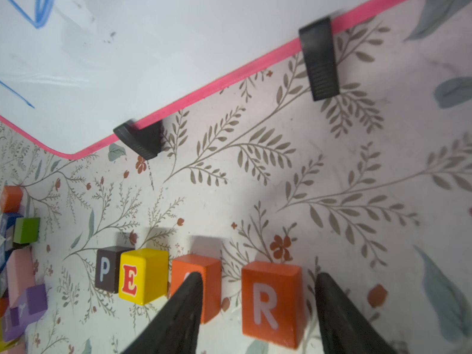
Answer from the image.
Input: sideways move needed to align with the long pink block at (25, 280)? Answer in centimetres. Just the number. Use signs: + is left.
Output: 29.5
Input: Tell me whether the jaws would still fall short of the long pink block at (25, 280) once pushed 30 cm along their axis. (yes/no)
Output: No.
